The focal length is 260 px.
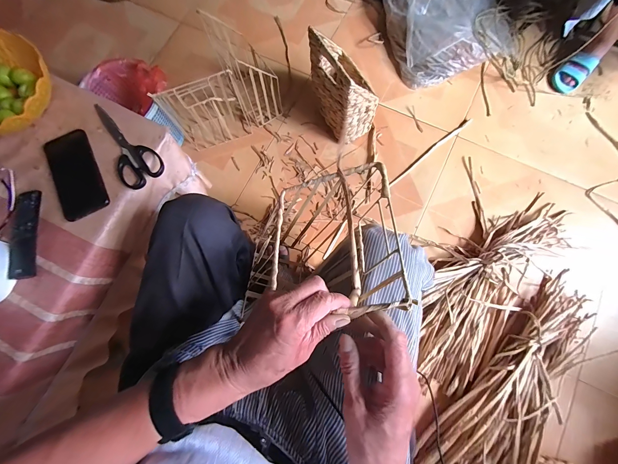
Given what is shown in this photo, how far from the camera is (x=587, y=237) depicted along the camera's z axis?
2.802ft

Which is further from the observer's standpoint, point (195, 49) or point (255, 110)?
point (195, 49)

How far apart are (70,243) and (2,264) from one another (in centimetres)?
9.6

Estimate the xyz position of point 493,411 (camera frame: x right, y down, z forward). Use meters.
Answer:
(0.500, 0.485, 0.705)

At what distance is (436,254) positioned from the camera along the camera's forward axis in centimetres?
83.6

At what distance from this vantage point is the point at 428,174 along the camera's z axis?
2.986 feet

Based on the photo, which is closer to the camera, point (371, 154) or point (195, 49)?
point (371, 154)

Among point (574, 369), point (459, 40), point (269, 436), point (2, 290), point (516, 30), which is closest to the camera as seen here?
point (269, 436)

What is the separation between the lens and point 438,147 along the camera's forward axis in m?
0.92

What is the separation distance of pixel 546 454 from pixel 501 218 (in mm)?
670

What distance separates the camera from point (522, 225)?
84.9 cm

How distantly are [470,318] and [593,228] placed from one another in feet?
1.76

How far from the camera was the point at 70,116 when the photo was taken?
48.5 cm

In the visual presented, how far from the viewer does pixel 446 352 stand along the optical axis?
2.532 ft

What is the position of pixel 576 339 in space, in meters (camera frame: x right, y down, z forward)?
(0.788, 0.318, 0.768)

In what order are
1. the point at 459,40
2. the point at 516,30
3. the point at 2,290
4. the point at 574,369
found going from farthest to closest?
the point at 516,30 > the point at 459,40 > the point at 574,369 > the point at 2,290

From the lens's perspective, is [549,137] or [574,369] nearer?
[574,369]

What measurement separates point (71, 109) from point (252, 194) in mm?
498

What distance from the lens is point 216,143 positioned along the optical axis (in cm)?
94.2

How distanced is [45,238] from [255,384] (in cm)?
44.5

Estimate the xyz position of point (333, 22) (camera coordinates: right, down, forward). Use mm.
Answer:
(97, -828, 1029)

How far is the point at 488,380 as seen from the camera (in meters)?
0.73

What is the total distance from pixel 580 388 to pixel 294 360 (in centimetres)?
100.4
